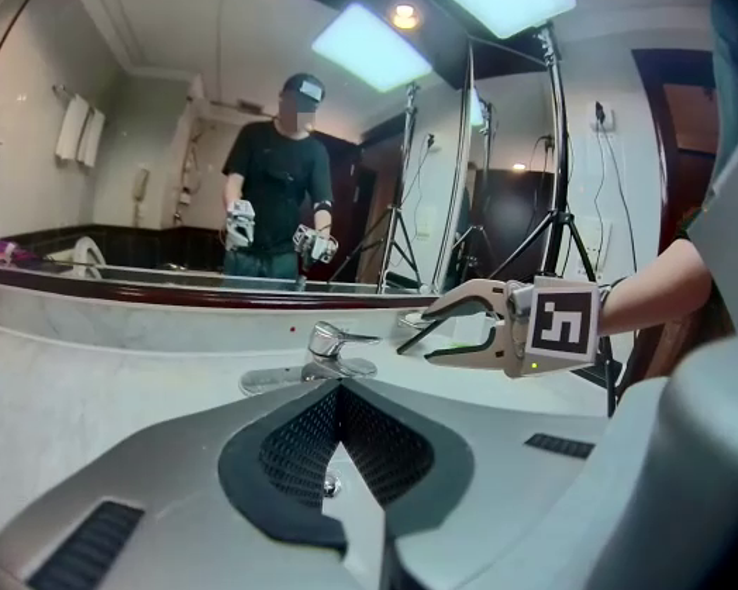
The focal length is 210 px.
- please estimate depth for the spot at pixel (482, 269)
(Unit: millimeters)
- About 891 mm.
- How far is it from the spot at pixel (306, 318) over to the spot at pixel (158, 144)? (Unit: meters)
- About 1.777 m.
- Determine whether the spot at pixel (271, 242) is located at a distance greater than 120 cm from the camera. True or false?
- False.
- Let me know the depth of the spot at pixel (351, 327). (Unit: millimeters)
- About 510 mm.
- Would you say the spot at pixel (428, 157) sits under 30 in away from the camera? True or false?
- False.
